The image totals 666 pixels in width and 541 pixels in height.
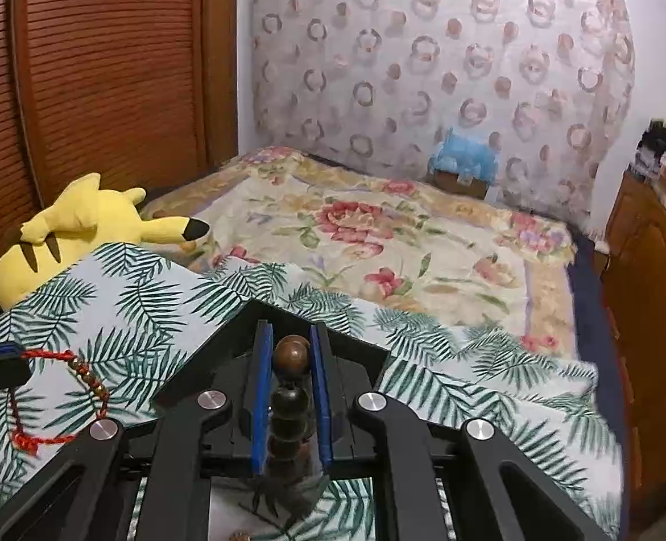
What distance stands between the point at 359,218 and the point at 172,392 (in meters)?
0.970

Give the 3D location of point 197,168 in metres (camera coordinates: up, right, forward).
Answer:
(0.414, -0.551, 1.312)

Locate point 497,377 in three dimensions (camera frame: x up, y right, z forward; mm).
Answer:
(-168, 259, 488)

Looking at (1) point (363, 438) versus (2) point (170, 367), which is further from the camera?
(2) point (170, 367)

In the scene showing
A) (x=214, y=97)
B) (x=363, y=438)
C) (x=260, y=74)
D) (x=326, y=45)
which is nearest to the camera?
(x=363, y=438)

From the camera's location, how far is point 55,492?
0.043 meters

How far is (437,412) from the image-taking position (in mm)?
280

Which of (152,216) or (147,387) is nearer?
(147,387)

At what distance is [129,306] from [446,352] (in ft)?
1.856

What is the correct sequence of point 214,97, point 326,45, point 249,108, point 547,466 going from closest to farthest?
point 547,466 < point 214,97 < point 326,45 < point 249,108

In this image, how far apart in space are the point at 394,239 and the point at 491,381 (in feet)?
2.076

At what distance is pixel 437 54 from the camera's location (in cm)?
158.5

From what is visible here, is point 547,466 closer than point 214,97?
Yes

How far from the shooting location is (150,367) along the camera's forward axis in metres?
0.288

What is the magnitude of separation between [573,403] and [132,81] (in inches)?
51.77

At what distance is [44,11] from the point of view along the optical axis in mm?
468

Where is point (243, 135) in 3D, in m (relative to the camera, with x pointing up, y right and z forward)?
(0.966, -0.625, 2.314)

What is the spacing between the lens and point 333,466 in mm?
70

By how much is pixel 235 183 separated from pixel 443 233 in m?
0.739

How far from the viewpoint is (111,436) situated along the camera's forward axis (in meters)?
0.061

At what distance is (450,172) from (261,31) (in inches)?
57.62

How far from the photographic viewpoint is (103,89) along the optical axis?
77.4 cm

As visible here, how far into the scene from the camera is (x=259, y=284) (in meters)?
0.715
